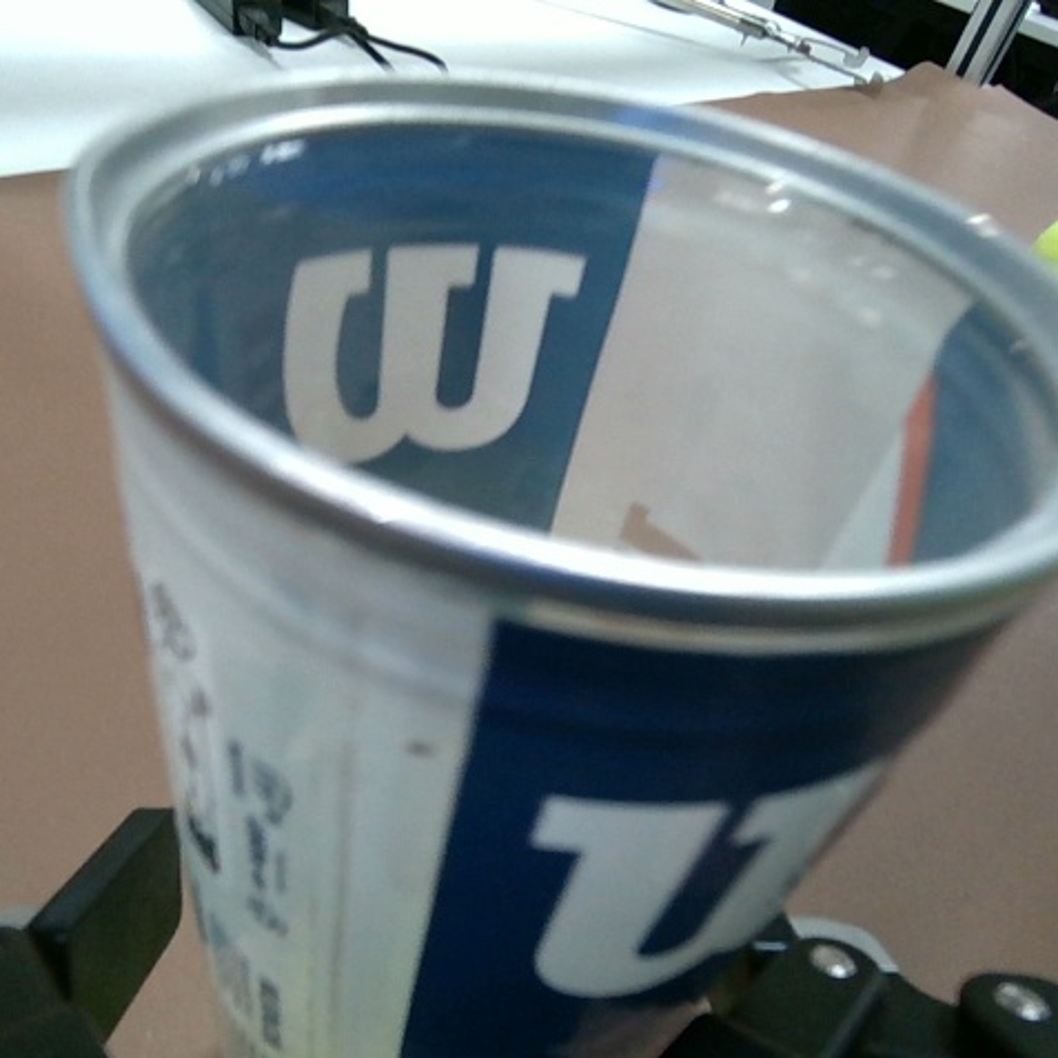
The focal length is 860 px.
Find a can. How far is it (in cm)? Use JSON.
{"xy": [617, 733], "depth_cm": 7.2}
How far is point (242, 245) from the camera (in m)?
0.113
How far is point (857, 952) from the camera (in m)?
0.105
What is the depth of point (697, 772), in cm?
7.6
